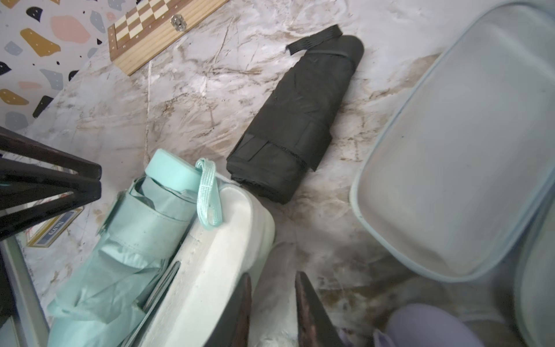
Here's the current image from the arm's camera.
* **the small printed card box at pixel [51, 231] rearward offset from the spot at pixel [491, 19]:** 3.9in.
* **the spot at pixel [83, 104] rearward offset from the spot at pixel [167, 129]:** 3.8in.
* **the spot at pixel [44, 118] rearward offset from the spot at pixel [260, 326]:** 9.4in.
* **the spot at pixel [351, 124] observed depth:** 6.9in.
* **real distance the spot at pixel [260, 326] to the small printed card box at pixel [51, 231]:** 10.7in.
* **the spot at pixel [301, 196] z distance from camera:** 6.4in.
* **the spot at pixel [351, 124] → the spot at pixel [44, 118] length:** 21.8in.
* **straight-line distance the spot at pixel [491, 19] to the spot at pixel [83, 104]:** 20.9in.
